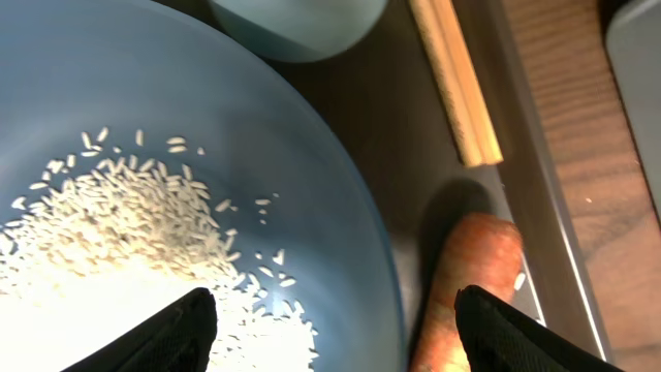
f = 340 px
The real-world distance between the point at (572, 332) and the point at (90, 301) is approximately 19.5 cm.
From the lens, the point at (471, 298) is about 8.7 cm away.
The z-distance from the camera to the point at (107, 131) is 13.3 cm.
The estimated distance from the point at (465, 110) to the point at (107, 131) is 14.2 cm.
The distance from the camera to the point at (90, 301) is 13.4 cm.
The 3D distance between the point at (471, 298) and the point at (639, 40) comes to 12.1 cm.
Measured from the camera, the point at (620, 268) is 14.4 cm away.
